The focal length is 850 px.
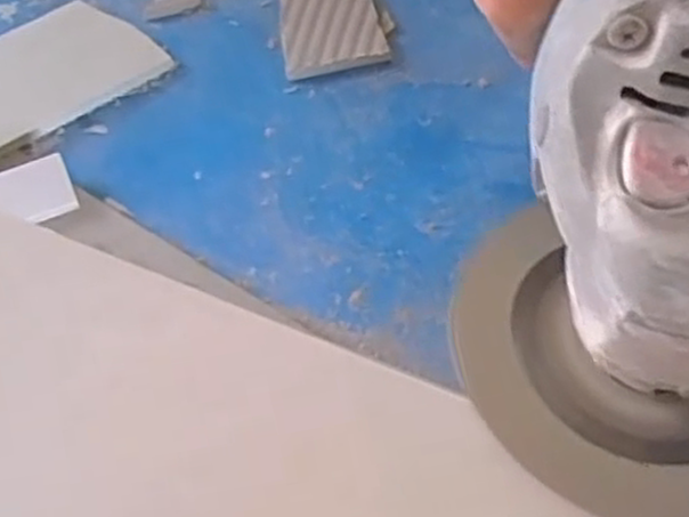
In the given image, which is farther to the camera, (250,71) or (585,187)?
(250,71)

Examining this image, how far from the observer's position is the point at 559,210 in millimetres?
195

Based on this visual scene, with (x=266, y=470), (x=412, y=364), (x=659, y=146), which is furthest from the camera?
(x=412, y=364)

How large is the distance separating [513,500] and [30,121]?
1.197ft

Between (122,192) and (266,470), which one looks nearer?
(266,470)

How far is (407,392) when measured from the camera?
0.218 meters

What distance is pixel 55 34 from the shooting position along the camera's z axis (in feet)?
1.625

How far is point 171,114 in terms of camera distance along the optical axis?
48.8 cm

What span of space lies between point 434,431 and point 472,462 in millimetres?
12

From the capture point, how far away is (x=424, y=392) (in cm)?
21.7

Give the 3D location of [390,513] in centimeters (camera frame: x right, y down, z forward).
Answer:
(1.1, 6.3, 21.1)

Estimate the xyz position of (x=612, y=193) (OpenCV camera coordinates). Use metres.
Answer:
(0.055, -0.014, 0.182)

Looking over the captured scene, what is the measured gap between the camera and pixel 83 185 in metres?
0.463

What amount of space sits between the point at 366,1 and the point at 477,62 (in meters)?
0.076

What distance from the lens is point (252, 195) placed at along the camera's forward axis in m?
0.471

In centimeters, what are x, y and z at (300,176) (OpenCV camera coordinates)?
(-2.5, -4.6, 47.6)

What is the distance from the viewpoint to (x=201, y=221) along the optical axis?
1.513ft

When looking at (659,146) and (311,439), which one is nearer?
(659,146)

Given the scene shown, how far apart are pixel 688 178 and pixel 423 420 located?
0.084m

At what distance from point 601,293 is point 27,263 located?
0.495 ft

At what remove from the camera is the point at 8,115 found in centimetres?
46.7

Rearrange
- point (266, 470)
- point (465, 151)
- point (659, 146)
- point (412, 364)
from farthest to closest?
point (465, 151)
point (412, 364)
point (266, 470)
point (659, 146)

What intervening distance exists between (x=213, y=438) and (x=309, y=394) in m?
0.027
